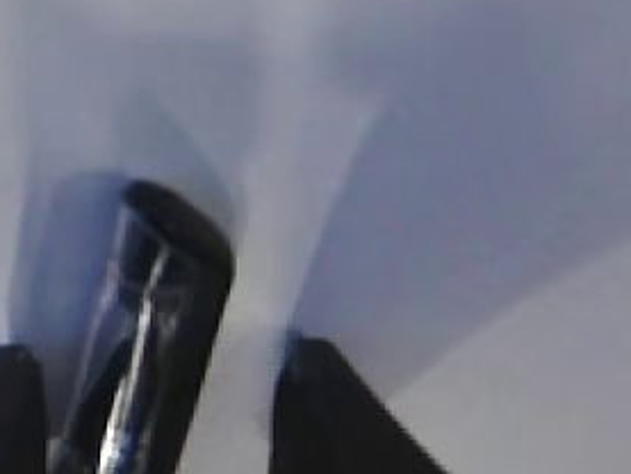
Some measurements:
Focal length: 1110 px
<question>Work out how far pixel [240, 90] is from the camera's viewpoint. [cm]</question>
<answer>It's 10.6 centimetres away.</answer>
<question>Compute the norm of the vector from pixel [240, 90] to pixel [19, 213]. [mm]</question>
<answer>Just about 27 millimetres.</answer>
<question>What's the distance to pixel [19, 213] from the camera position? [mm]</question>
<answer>About 112 millimetres from the camera.</answer>
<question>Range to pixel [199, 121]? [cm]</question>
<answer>It's about 10.8 centimetres away.</answer>
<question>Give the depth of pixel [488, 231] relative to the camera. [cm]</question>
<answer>Its depth is about 11.5 centimetres.</answer>
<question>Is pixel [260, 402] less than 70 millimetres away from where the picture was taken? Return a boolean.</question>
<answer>false</answer>
